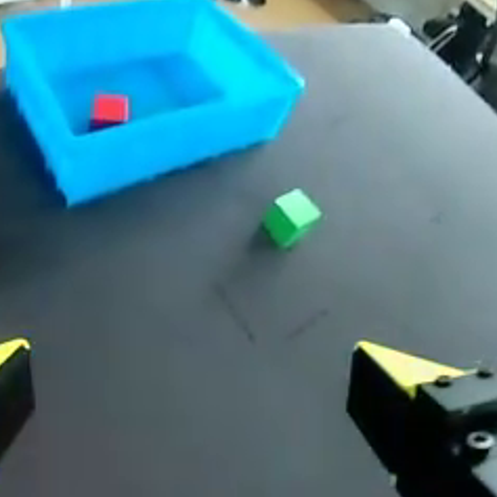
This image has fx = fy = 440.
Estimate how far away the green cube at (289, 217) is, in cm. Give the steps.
Physical size ≈ 4.7 cm
Opposite edges: (267, 240), (309, 199)
Size in pixels = sqrt((309 - 267)^2 + (240 - 199)^2) = 59 px
Depth = focal length * physical size / size in pixels = 440 * 4.7 / 59 = 35.1 cm
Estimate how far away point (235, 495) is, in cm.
21.6
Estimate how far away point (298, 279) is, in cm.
32.9
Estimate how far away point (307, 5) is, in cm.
249.6
